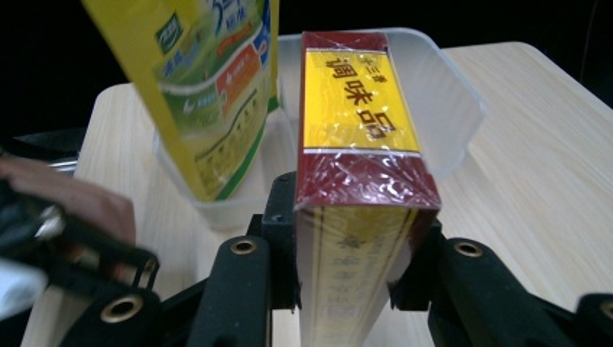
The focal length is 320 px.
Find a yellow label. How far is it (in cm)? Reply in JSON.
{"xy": [356, 112], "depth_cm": 6.8}
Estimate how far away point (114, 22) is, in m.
0.11
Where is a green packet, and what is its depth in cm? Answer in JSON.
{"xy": [193, 46], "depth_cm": 15.4}
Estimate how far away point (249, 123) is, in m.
0.24
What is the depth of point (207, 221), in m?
0.25
